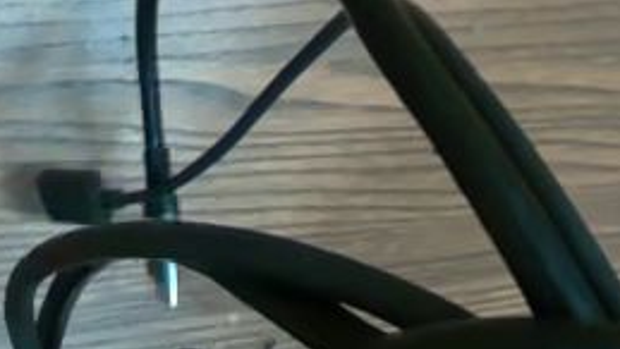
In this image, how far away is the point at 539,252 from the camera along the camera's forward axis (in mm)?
68

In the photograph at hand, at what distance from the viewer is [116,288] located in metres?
0.242

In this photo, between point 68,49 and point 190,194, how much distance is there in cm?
6.0

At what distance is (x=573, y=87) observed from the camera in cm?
31.9

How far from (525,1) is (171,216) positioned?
16.1cm

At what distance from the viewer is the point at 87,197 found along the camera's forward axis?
23.2cm

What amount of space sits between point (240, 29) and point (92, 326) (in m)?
0.104

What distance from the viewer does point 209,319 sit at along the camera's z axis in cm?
25.8

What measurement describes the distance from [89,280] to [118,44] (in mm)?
71

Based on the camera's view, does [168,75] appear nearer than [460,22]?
Yes

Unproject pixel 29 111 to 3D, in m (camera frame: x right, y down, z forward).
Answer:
(-0.081, -0.018, 0.220)

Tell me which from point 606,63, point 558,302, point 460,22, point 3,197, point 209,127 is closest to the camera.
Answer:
point 558,302

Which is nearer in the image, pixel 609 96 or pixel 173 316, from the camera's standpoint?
pixel 173 316

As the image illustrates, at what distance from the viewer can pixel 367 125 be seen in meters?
0.275

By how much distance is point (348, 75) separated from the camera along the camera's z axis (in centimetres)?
26.9

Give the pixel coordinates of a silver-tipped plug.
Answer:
[166,271]

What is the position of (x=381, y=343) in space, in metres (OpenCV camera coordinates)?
(0.006, 0.015, 0.071)

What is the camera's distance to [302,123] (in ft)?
0.863
